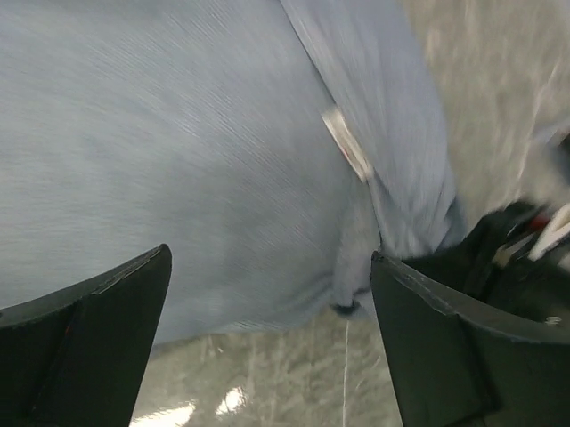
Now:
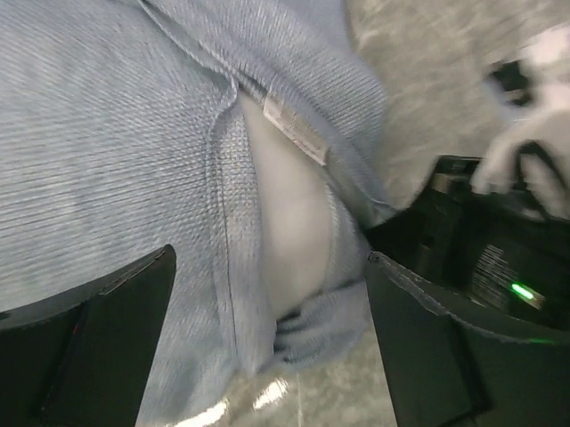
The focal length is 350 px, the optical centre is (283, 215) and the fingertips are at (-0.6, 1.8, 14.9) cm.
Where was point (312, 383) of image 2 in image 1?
[358, 346]
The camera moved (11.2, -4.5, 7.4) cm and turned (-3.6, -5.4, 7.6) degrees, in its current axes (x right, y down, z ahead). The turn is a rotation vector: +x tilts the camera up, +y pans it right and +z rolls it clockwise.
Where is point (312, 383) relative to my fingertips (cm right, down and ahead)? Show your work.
In image 1: (358, 346)
Lens distortion: small
Without the rotation = (358, 346) rotated by (3.6, 5.4, -7.6) degrees = (407, 311)
Shift in x = 407 − 312 = 95 px
Pixels from centre = 407 − 283 = 124 px
Depth = (focal length × move right − pixels from centre × move ahead) / shift = (350 × 11.2 − 124 × 7.4) / 95 = (3920 − 917.6) / 95 = 3002.4 / 95 = 31.6 cm
Right of the camera = (x − centre x) × depth / focal length = (312 − 283) × 31.6 / 350 = 2.6 cm
Down from the camera = (y − centre y) × depth / focal length = (383 − 215) × 31.6 / 350 = 15.2 cm
From the fingertips = (right, down, depth) − fingertips = (2.6, 15.2, 31.6) − (-0.6, 1.8, 14.9) = (3.2, 13.4, 16.7) cm
Between the fingers? no
